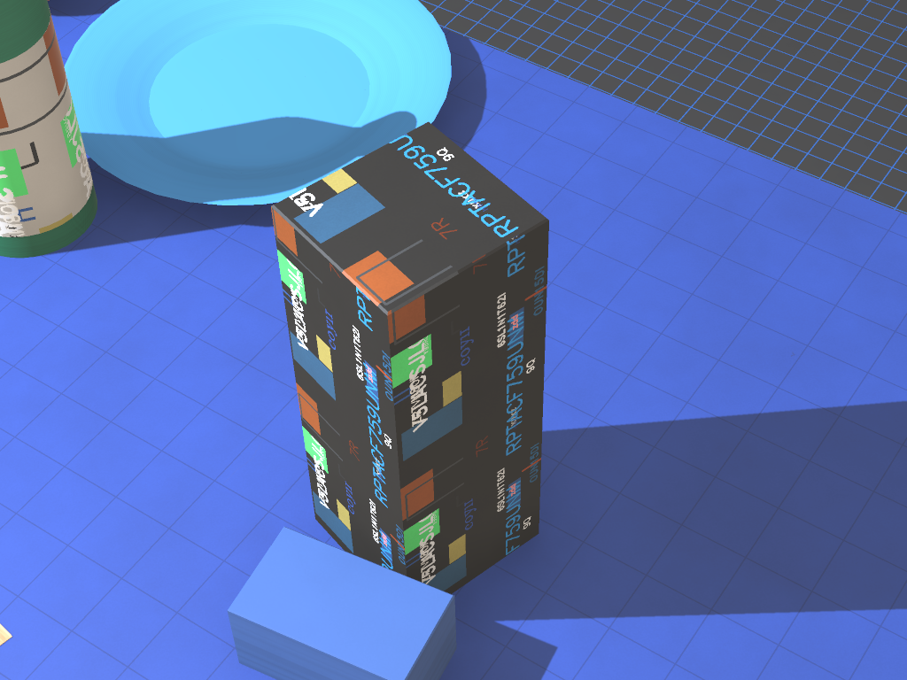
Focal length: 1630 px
camera distance difference the plate at (251,91) vs point (552,418)	0.155 meters
direct distance the plate at (251,91)–point (381,471)	0.357 meters
camera-to-block at (339,617) distance	0.641 meters
